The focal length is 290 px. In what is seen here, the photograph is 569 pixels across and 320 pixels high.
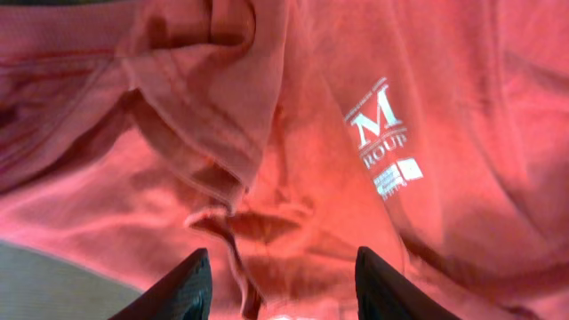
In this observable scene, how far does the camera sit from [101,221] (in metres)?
0.12

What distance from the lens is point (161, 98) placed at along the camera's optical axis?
94 mm

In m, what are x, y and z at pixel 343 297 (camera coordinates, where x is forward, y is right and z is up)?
(0.180, 0.037, -0.086)

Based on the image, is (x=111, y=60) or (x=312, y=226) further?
(x=312, y=226)

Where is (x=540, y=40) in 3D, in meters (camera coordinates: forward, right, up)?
(0.181, 0.162, 0.076)

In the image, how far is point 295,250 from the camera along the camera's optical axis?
0.16 meters

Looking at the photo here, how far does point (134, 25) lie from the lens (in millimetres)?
96

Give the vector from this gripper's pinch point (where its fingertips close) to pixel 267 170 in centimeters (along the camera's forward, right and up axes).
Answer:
(4.2, -0.7, 2.9)

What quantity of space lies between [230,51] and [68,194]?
0.08 metres

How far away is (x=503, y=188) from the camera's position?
0.691 ft

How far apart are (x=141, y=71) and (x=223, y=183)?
45mm

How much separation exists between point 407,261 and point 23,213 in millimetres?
197

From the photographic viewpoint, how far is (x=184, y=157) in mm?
96

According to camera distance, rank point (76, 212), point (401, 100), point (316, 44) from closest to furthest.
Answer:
point (76, 212) < point (316, 44) < point (401, 100)

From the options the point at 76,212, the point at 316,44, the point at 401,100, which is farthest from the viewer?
the point at 401,100

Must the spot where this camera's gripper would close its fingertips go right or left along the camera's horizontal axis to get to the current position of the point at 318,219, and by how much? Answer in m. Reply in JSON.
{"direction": "right", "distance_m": 0.019}

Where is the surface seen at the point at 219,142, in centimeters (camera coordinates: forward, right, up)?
(9.6, -2.2, 0.6)

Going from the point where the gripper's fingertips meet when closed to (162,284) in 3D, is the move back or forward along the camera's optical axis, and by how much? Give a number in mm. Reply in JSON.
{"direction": "back", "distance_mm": 27}

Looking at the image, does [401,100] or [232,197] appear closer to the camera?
[232,197]

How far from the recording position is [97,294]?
0.15 meters

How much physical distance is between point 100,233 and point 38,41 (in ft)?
0.26

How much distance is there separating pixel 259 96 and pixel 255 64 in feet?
0.04

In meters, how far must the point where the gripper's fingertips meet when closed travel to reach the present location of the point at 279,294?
0.07

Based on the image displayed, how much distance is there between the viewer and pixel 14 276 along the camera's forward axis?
132mm

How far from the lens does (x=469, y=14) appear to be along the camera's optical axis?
0.503ft

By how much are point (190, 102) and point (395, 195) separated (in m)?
0.14
